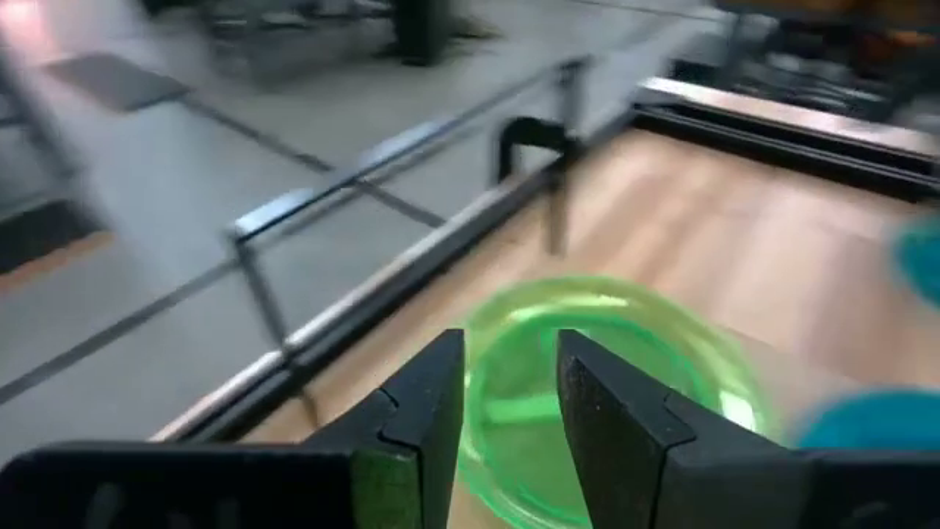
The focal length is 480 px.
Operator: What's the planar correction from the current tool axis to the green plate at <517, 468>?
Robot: Right: 1.0 centimetres and down: 10.4 centimetres.
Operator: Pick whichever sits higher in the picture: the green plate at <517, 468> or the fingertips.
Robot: The fingertips.
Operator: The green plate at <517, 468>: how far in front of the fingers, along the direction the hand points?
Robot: About 7.7 centimetres.
